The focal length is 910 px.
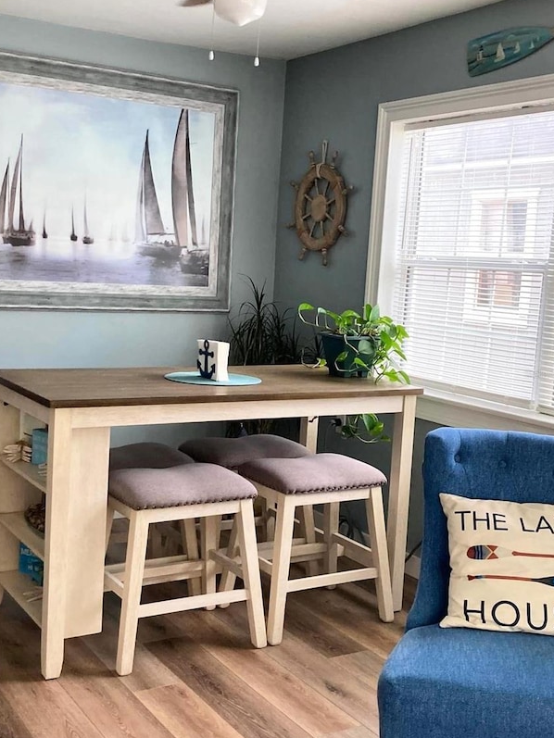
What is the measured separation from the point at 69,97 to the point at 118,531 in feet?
6.61

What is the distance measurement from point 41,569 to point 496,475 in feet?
5.40

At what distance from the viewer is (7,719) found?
2552mm

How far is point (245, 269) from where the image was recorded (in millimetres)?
4870

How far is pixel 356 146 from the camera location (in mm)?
4342

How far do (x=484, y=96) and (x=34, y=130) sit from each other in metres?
2.02

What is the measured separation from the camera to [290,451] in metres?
3.60

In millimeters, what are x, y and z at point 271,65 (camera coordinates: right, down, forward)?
(-27, -1601, 4801)

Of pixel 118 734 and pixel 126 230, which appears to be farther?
pixel 126 230

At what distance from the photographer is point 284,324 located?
4857mm

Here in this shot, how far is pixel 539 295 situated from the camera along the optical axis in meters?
3.56

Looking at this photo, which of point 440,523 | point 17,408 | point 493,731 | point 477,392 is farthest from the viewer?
point 477,392

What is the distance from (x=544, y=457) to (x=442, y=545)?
38cm

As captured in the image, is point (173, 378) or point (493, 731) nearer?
point (493, 731)

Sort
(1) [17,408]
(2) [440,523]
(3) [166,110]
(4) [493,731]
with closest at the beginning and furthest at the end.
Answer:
(4) [493,731], (2) [440,523], (1) [17,408], (3) [166,110]

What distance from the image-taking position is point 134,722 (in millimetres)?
2590

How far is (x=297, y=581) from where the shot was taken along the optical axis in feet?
10.7

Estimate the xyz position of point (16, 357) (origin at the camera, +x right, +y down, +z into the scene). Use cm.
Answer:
(-123, -5, 429)

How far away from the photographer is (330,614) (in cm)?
351

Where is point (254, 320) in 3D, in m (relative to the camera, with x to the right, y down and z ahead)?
(-0.12, -0.26, 4.84)

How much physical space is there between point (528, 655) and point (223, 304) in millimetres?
2965

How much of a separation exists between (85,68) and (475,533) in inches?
117

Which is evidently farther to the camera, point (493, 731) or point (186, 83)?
point (186, 83)
